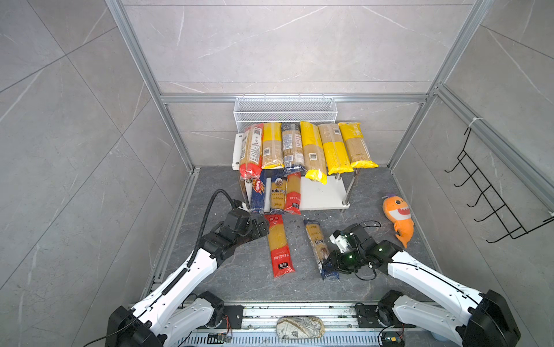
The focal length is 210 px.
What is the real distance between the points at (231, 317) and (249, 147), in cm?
60.2
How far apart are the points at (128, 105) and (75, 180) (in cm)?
35.7
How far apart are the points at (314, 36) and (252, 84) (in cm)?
30.3
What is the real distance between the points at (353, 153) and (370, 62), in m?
0.40
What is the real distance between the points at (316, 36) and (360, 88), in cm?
29.1
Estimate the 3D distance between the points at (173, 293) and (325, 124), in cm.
75.1
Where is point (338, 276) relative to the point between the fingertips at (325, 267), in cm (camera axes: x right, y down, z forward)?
3.8, 1.5, -3.9
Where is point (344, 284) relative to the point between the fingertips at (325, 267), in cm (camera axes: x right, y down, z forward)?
7.9, 8.3, 3.5
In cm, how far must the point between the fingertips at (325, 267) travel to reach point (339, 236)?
13.1
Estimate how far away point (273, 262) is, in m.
0.86
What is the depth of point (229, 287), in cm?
81.9
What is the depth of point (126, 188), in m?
0.76
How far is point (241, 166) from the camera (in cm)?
70.4
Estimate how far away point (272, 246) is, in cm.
90.6
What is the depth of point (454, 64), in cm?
82.3
